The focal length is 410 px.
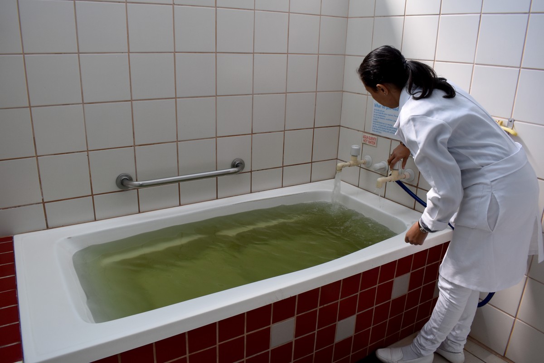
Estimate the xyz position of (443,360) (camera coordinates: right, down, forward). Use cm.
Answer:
(77, 80, 187)

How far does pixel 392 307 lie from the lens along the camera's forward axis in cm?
185

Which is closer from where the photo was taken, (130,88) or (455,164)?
(455,164)

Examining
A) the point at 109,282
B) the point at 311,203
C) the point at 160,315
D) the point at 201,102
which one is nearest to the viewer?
the point at 160,315

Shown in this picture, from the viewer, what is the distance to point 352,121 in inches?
97.0

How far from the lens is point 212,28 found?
196 centimetres

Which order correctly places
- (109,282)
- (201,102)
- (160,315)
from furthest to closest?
(201,102) → (109,282) → (160,315)

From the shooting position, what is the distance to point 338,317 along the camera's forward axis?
164 cm

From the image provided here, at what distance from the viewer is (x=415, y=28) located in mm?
2021

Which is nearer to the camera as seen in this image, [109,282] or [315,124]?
[109,282]

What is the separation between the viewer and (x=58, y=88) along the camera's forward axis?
1688mm

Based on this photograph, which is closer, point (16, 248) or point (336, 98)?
point (16, 248)

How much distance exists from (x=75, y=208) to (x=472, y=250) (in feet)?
5.39

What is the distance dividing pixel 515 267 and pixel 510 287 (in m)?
0.36

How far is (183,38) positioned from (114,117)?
478 millimetres

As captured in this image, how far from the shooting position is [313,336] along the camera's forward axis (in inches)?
62.9

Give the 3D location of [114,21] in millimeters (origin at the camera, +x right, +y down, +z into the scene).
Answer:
(-658, -666, 1727)

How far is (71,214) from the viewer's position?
6.05 feet

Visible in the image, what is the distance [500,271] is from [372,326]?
0.58 metres

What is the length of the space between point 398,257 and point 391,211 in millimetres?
472

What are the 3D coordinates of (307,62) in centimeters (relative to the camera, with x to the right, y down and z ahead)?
(20, -66, 231)

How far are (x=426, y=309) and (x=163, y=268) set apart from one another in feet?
4.23

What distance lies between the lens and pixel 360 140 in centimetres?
242
